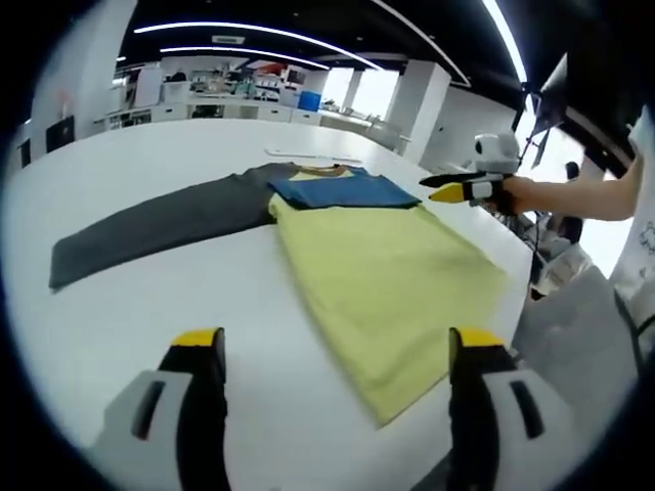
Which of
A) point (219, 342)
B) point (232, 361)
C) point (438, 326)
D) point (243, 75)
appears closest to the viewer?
point (219, 342)

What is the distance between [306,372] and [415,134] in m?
4.635

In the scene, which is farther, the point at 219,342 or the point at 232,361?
the point at 232,361

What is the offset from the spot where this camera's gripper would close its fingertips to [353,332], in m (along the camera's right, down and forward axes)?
(0.017, 0.026, 0.042)

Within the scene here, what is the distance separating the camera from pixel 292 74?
3985 mm

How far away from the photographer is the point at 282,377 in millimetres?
123

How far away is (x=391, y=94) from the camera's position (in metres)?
4.551

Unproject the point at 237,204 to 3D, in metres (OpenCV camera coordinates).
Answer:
(-0.131, -0.048, 0.265)

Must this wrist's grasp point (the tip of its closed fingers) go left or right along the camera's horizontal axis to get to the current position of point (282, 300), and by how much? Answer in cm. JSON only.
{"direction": "left", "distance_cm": 4.3}

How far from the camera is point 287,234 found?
0.791 feet

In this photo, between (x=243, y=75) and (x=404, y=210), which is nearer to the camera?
(x=404, y=210)

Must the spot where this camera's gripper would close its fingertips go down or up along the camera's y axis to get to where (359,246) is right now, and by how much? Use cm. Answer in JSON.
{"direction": "up", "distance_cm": 4.3}

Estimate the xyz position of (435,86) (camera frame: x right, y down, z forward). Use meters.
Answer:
(2.038, -3.143, 3.228)

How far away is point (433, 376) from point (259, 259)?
19.8cm

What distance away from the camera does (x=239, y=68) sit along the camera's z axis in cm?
414.7

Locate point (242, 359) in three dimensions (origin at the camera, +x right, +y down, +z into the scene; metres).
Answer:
(-0.066, 0.084, 0.125)

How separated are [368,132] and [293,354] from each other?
125.73 inches

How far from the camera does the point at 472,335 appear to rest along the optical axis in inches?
3.39

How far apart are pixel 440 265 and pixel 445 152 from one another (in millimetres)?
5145

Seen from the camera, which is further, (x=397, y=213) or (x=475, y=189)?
(x=397, y=213)

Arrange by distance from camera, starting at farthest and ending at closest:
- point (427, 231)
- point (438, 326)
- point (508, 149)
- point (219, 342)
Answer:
point (427, 231), point (508, 149), point (438, 326), point (219, 342)

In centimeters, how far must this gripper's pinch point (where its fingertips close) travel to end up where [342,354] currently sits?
4.5

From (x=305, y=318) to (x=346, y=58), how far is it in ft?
23.456

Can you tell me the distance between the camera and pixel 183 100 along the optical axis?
139.1 centimetres

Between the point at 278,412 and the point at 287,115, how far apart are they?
257.5 centimetres

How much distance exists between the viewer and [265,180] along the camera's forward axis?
337 millimetres

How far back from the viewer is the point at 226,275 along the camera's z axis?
0.178 meters
